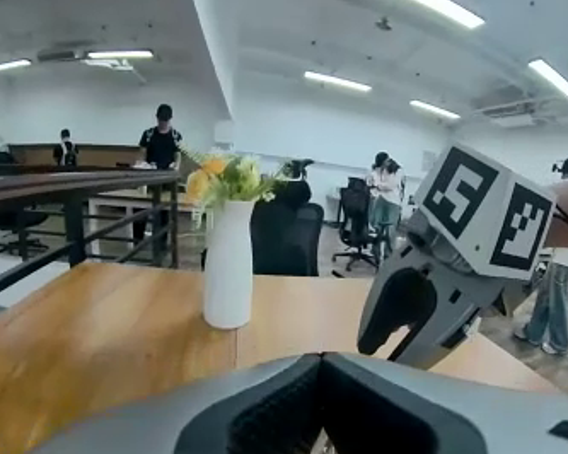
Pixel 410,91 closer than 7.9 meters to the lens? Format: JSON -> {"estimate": true}
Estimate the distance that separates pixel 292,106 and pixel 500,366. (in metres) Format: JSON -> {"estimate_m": 6.23}
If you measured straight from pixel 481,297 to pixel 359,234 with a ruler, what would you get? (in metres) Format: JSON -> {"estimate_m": 3.16}
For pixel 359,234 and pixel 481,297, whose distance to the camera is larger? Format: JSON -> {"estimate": "pixel 359,234"}
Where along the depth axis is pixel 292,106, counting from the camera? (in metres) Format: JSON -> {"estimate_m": 5.76}
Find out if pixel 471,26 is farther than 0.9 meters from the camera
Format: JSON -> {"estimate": true}
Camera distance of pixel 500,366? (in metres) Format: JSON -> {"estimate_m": 0.37}
